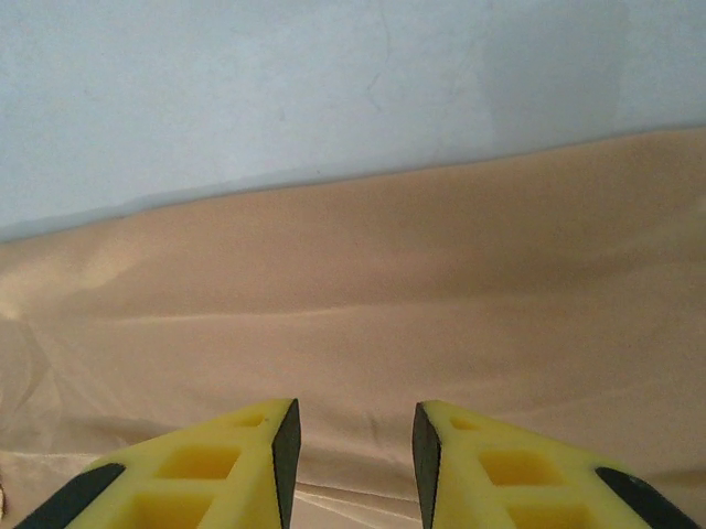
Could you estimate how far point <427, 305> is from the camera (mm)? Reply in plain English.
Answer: The camera is separated from point <427, 305> by 124 millimeters.
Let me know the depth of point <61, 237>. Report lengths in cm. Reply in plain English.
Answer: Point <61, 237> appears at a camera distance of 17.1 centimeters.
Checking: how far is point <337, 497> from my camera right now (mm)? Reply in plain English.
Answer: Looking through the camera, point <337, 497> is about 171 millimeters away.
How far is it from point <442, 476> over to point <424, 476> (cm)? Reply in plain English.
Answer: As the crow flies, point <442, 476> to point <424, 476> is 1.8 centimeters.
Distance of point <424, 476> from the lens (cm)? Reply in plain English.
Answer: The camera is separated from point <424, 476> by 8.4 centimeters.
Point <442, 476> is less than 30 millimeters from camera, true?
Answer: no
